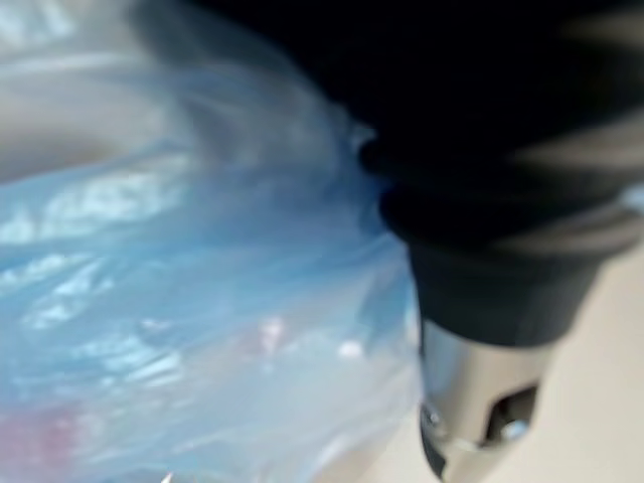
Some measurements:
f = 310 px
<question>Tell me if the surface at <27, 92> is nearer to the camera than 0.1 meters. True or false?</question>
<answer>false</answer>
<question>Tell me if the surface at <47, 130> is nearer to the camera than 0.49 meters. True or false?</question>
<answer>true</answer>
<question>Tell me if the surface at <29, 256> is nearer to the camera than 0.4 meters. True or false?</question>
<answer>true</answer>
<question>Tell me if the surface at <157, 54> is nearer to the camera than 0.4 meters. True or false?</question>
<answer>true</answer>
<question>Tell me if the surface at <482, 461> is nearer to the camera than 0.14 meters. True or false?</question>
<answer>false</answer>
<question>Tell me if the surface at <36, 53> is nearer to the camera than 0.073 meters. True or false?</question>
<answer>false</answer>
